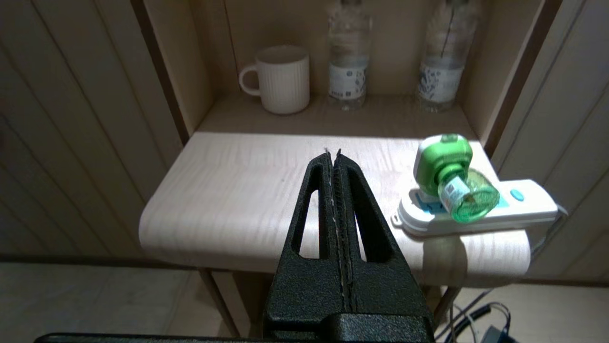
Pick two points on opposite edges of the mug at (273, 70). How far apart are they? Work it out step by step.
Real span ≈ 10.3 cm
Opposite edges: (273, 47), (274, 113)
Span in the image = √((274 - 273)² + (113 - 47)²) = 66 px
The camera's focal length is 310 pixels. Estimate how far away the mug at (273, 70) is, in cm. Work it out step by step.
Depth = focal length · real span / span in the image = 310 · 10.3 / 66 = 48.4 cm
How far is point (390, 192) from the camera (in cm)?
35.5
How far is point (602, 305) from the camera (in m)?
0.863
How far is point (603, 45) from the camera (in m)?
0.477
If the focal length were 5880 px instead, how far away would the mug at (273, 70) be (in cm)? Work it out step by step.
Depth = focal length · real span / span in the image = 5880 · 10.3 / 66 = 917.6 cm
